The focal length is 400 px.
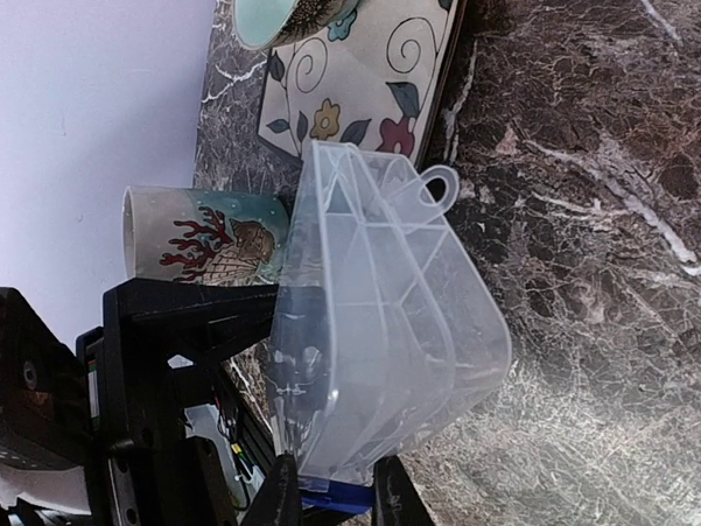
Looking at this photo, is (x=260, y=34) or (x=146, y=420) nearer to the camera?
(x=146, y=420)

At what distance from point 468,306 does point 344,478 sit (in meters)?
0.058

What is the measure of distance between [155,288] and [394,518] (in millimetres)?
127

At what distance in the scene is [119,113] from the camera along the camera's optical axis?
513mm

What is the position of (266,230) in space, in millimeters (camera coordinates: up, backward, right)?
(28, -336, -72)

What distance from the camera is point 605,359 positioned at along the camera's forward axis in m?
0.148

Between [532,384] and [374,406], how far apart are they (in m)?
0.135

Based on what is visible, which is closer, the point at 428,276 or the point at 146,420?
the point at 428,276

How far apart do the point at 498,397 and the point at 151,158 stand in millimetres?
594

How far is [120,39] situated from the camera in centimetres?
46.7

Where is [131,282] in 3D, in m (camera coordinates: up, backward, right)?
(-0.008, -0.149, -0.091)

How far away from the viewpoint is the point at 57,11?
39.5cm

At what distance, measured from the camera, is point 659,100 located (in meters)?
0.119

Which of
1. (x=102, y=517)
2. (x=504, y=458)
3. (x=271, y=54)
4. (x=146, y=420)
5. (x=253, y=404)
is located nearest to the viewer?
(x=102, y=517)

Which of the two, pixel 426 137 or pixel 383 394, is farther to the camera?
pixel 426 137

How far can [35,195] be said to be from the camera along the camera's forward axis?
48.1cm

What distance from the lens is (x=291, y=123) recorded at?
0.315 metres

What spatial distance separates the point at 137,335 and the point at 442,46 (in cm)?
19.8

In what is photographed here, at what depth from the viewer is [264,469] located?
0.454 m

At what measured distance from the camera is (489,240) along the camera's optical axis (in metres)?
0.195

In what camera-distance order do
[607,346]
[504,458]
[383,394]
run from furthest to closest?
[504,458], [607,346], [383,394]

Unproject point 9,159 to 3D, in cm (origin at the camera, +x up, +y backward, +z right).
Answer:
(16.1, -43.6, -51.2)

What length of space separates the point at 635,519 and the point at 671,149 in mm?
165
